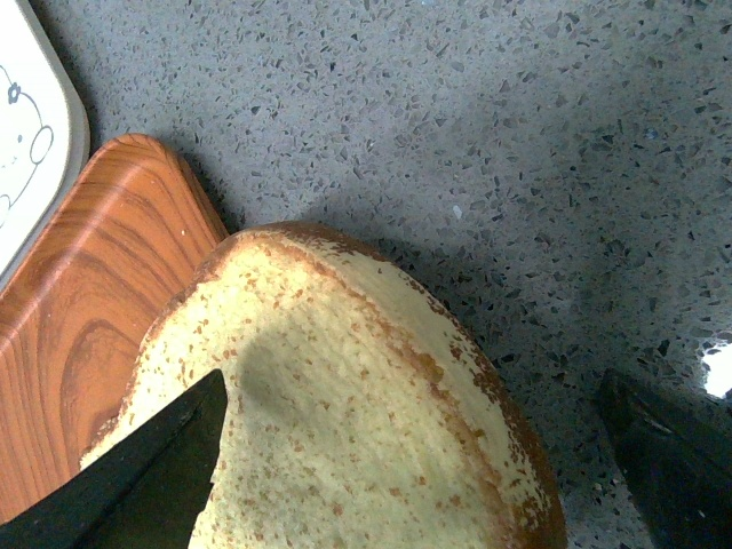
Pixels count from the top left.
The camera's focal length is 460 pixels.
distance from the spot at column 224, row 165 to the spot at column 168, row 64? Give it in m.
0.052 meters
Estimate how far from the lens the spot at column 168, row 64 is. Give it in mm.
171 millimeters
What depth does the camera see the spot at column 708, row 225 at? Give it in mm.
93 millimeters
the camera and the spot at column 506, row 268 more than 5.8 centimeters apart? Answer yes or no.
Yes
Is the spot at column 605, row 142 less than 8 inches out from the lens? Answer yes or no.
Yes
